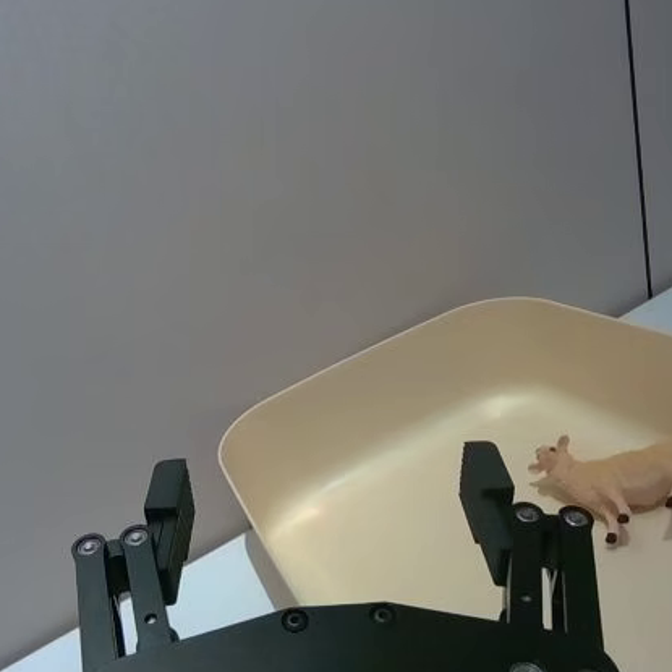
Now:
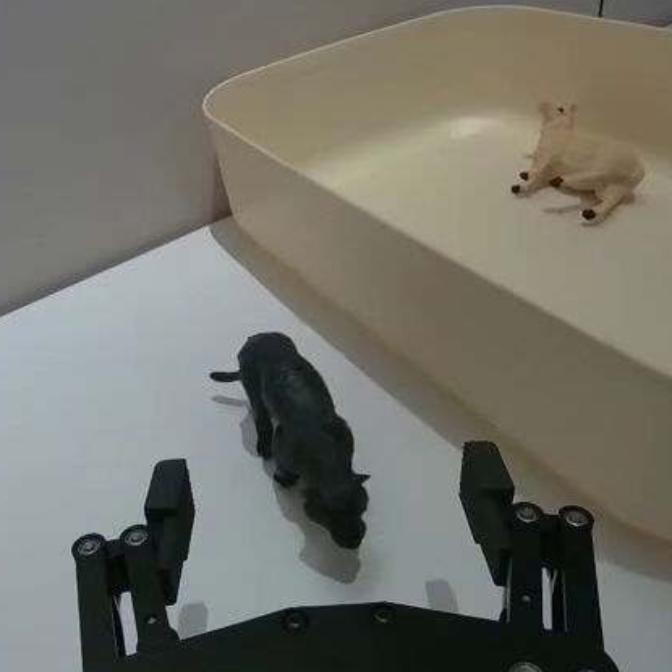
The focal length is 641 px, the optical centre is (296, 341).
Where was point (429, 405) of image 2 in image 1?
out of view
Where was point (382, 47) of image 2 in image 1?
[396, 353]
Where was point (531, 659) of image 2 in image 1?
on the gripper
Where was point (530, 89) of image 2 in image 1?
[553, 373]
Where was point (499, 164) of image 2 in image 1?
[525, 455]
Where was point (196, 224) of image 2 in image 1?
[231, 532]
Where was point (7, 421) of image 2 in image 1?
out of view
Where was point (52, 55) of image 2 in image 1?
[83, 427]
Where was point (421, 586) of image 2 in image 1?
out of view
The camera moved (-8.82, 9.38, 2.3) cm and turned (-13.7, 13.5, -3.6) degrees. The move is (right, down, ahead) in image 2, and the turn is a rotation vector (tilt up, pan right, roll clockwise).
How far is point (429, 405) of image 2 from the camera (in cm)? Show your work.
In image 1: out of view, so can't triangulate
Estimated depth ≈ 26.9 cm
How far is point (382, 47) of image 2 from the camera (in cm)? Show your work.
In image 1: (396, 353)
Lens distortion: small
With the camera's turn undone = (396, 353) rotated by (13.7, -13.5, 3.6) degrees = (248, 199)
Parallax in y = 199 − 47 = 152 px
Pixels from centre = 199 − 341 = -142 px
Depth = (focal length × move down − pixels from centre × move ahead) ÷ parallax = (641 × 9.38 − (-142) × 2.3) ÷ 152 = (6012.58 − (-326.6)) ÷ 152 = 6339.18 ÷ 152 = 41.7 cm
